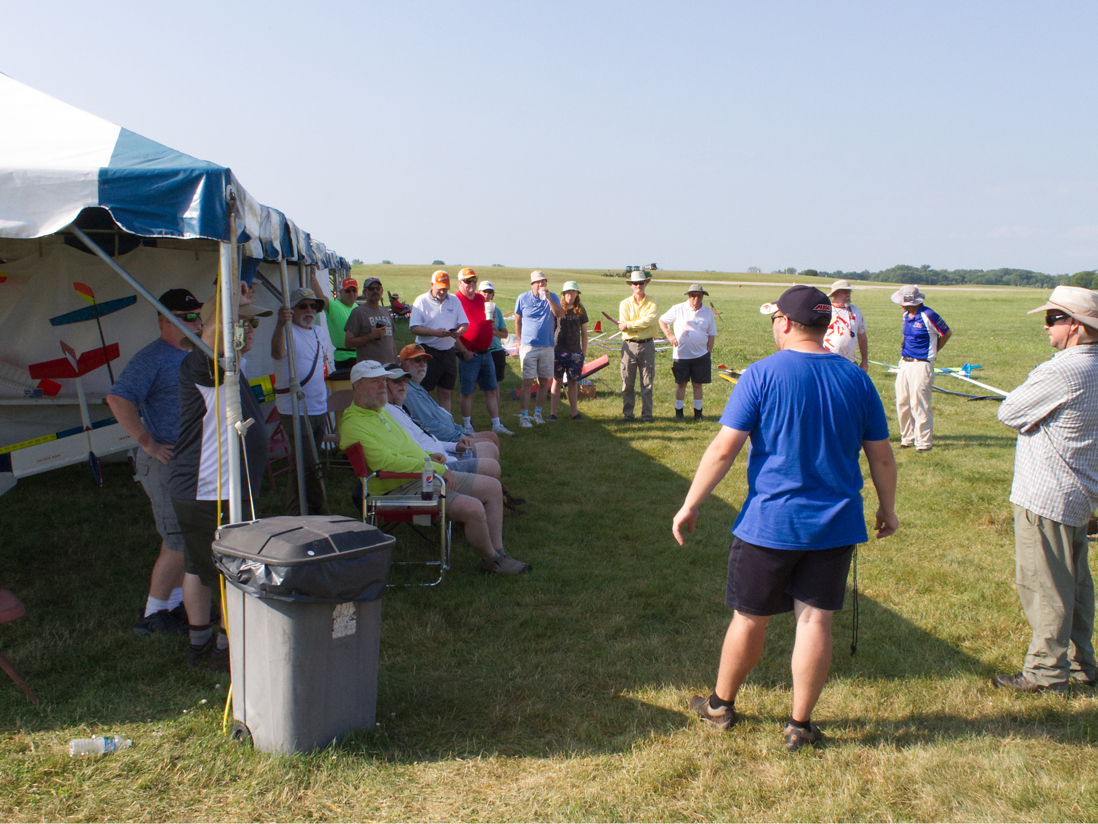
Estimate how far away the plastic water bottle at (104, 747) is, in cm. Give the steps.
Opposite edges: (69, 748), (132, 743)
Actual size ≈ 23.4 cm
Apparent size = √((132 - 69)² + (748 - 743)²) = 63 px
Focal length ≈ 790 px
Depth = focal length × actual size / apparent size = 790 × 23.4 / 63 = 293.4 cm
